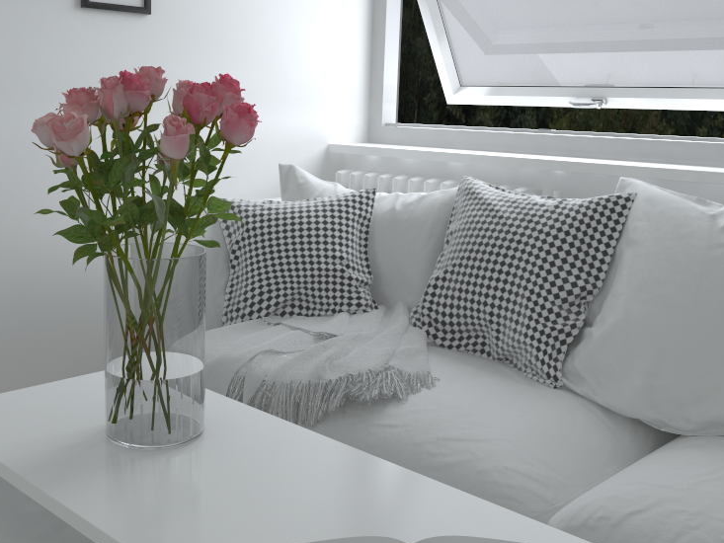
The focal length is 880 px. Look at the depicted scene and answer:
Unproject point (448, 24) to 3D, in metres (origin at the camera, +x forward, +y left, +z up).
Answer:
(3.27, -0.32, 0.92)

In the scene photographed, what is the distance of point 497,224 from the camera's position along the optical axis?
2.20 meters

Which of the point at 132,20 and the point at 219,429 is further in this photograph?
the point at 132,20

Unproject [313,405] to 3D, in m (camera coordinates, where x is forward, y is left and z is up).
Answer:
(1.89, 0.10, -0.29)

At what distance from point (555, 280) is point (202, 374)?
37.8 inches

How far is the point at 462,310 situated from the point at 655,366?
0.52 meters

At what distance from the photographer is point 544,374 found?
1.99 meters

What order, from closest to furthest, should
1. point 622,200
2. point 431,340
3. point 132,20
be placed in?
point 622,200
point 431,340
point 132,20

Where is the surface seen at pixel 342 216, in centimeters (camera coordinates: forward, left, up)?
(240, 5, 15)

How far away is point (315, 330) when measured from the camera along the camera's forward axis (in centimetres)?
221

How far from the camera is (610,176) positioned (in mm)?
2495

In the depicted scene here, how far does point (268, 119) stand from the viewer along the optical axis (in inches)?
113

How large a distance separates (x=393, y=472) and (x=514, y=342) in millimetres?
800

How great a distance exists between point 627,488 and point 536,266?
666 millimetres

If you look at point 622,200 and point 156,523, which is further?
point 622,200

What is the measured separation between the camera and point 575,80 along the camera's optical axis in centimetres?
308

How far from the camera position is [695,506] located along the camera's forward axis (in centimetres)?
145

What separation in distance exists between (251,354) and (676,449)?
0.92 m

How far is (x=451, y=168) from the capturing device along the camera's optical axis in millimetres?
2853

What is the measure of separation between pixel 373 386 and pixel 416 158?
116 cm

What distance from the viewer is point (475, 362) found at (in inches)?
83.0

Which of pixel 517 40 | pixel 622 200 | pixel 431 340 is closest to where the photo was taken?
pixel 622 200

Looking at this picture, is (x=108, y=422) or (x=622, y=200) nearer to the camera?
(x=108, y=422)
